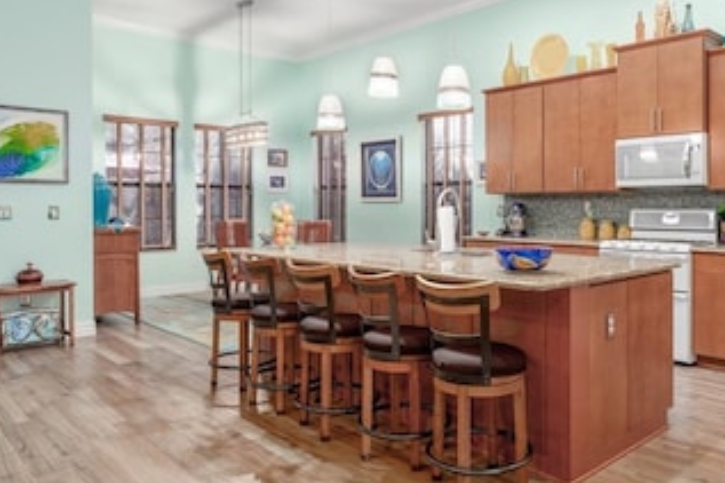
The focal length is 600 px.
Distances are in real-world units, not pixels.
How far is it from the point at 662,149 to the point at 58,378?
488 centimetres

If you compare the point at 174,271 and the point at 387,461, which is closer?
the point at 387,461

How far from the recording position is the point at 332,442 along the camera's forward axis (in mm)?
3285

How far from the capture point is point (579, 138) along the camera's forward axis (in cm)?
524

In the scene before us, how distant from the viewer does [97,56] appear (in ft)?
26.6

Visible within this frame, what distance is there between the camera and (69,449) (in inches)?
134

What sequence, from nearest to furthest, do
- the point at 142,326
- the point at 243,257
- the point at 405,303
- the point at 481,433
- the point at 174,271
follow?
the point at 481,433, the point at 405,303, the point at 243,257, the point at 142,326, the point at 174,271

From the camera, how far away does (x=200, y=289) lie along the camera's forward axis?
903 centimetres

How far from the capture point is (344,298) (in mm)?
3912

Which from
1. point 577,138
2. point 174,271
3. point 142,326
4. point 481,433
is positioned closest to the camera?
point 481,433

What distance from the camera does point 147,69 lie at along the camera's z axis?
845 centimetres

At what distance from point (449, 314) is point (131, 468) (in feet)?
5.69

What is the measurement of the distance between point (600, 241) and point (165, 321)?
184 inches

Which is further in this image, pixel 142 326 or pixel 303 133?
pixel 303 133

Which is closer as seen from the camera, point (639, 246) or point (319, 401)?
point (319, 401)

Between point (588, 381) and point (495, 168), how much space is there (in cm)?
380

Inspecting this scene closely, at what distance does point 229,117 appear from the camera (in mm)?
9102

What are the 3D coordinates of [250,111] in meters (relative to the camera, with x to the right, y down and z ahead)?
(-1.52, -1.88, 9.11)

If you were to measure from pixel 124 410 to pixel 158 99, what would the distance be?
18.1ft

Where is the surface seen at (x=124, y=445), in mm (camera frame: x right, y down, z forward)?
(-1205, 1071, 3412)

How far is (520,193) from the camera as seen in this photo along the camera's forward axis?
5.93 meters

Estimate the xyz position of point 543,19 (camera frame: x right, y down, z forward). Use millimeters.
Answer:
(1864, -2256, 5911)

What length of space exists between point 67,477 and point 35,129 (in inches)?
154
